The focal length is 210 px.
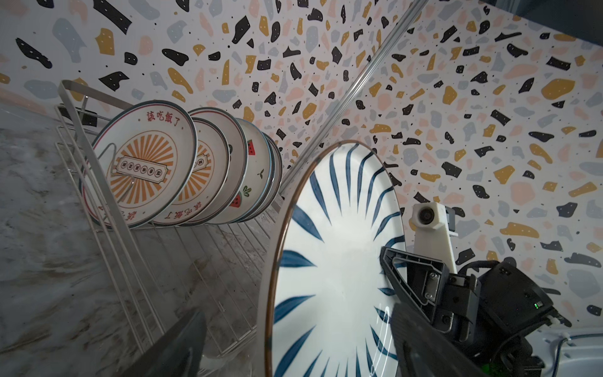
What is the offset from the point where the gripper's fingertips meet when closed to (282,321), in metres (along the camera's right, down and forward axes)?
(-0.007, 0.008, 0.015)

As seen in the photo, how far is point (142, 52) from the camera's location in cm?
42.7

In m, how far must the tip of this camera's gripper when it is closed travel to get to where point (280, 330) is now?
0.020

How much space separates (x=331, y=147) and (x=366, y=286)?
0.400 ft

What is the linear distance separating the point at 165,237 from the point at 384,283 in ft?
1.119

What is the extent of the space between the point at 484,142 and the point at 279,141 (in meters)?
0.679

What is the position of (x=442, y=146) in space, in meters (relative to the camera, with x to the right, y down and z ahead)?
(0.492, -0.166, 0.715)

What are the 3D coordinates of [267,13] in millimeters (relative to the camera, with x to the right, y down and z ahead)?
(-75, -425, 518)

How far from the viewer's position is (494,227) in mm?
620

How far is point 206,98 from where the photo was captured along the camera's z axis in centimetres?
55.8

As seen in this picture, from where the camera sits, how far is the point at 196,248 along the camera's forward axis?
15.06 inches

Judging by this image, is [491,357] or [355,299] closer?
[355,299]

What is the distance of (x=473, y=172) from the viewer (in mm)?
666

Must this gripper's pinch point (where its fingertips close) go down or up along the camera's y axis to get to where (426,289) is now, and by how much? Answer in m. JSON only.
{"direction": "down", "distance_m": 0.039}

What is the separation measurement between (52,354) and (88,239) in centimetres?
13.1

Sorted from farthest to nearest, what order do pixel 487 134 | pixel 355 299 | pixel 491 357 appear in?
pixel 487 134 → pixel 491 357 → pixel 355 299

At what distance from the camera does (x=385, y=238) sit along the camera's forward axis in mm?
218

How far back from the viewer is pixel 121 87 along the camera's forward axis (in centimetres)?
44.1

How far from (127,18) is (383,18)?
0.760 metres

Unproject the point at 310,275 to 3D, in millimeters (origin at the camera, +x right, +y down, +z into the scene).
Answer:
(8, 45, 132)

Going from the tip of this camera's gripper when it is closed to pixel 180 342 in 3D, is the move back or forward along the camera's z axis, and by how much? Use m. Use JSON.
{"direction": "back", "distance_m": 0.020}

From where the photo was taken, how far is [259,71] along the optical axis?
0.597 metres

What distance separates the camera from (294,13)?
1.821 ft

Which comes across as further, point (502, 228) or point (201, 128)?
point (502, 228)

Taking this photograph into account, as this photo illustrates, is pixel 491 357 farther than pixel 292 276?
Yes

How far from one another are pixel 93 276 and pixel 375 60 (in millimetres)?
985

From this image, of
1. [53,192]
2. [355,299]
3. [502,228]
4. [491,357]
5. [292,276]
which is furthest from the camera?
[502,228]
